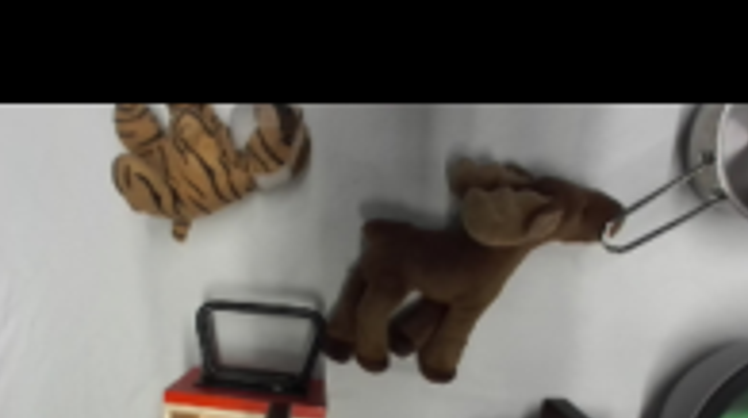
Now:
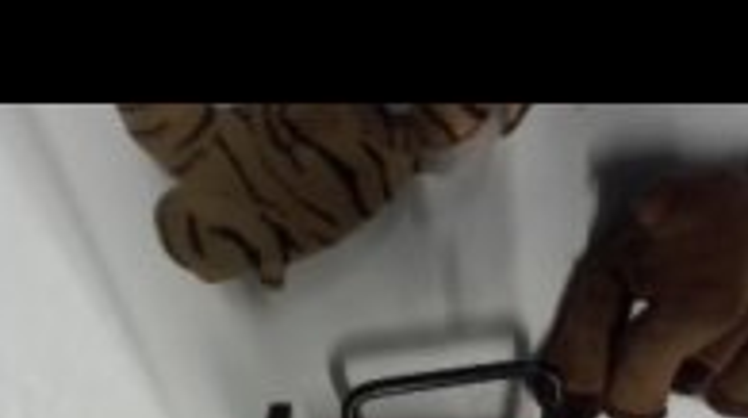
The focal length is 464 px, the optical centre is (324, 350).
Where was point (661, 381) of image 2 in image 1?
[376, 336]
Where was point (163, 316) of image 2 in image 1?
[112, 242]
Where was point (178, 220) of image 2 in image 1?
[122, 167]
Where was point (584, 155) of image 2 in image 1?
[357, 207]
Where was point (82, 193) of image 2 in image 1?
[86, 162]
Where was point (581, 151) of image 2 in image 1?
[355, 204]
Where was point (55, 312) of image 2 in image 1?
[50, 224]
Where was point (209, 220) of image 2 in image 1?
[135, 169]
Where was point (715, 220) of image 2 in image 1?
[392, 241]
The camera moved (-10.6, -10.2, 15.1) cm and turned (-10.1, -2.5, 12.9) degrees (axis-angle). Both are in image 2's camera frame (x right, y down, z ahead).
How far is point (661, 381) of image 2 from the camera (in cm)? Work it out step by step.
Same point in image 1: (376, 336)
Lens distortion: small
Without the rotation = (376, 336) rotated by (10.1, 2.5, -12.9) degrees = (384, 239)
Shift in x = 384 - 661 = -277 px
Pixels from centre = 384 - 324 = 60 px
Depth = (focal length * move right - pixels from centre * move ahead) / shift = (464 * (-10.6) - 60 * 15.1) / (-277) = (-4918.4 - 906) / (-277) = -5824.4 / (-277) = 21.0 cm
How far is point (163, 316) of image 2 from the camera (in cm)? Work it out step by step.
Same point in image 1: (112, 242)
Lens distortion: small
Without the rotation = (112, 242) rotated by (10.1, 2.5, -12.9) degrees = (98, 206)
Shift in y = 206 - 316 = -110 px
Pixels from centre = 206 - 350 = -144 px
Depth = (focal length * move down - pixels from centre * move ahead) / shift = (464 * (-10.2) - (-144) * 15.1) / (-110) = (-4732.8 - (-2174.4)) / (-110) = -2558.4 / (-110) = 23.3 cm
